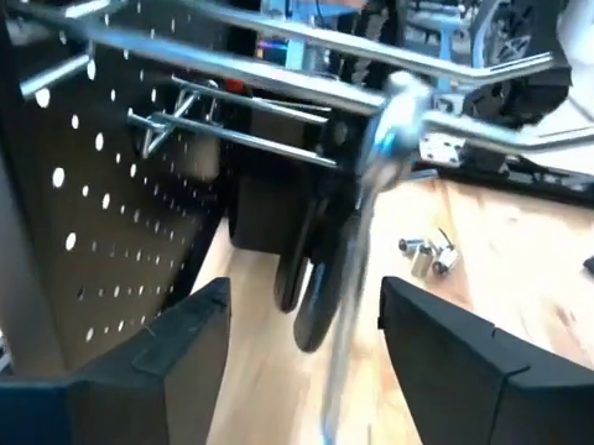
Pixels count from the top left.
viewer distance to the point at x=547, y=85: 46.7 cm
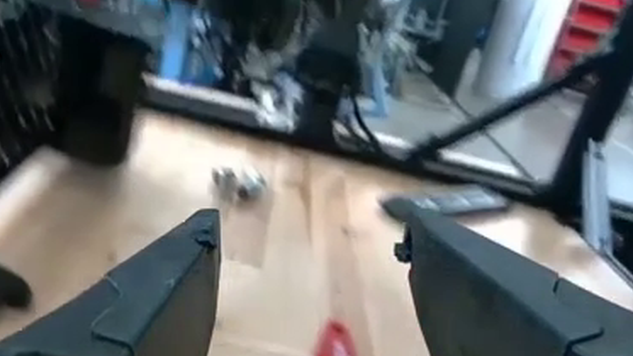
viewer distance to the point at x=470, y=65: 501.3 cm
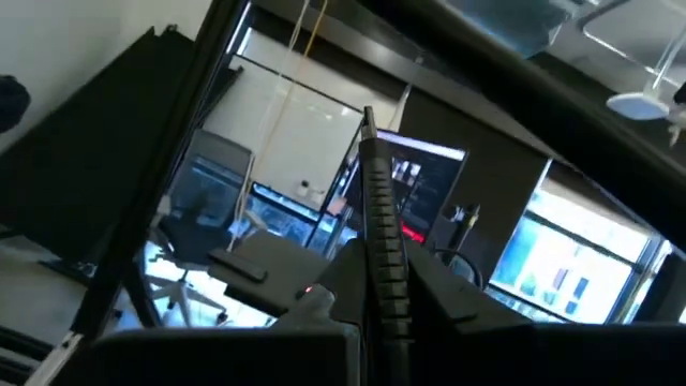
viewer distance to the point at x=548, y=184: 338.0 cm
